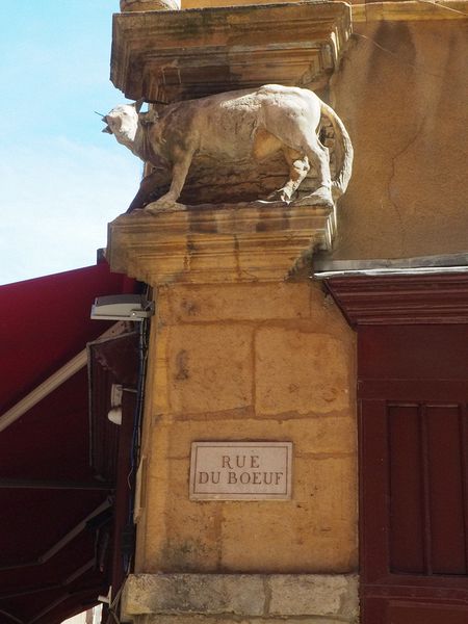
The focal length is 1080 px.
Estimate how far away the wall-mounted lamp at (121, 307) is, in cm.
482.8
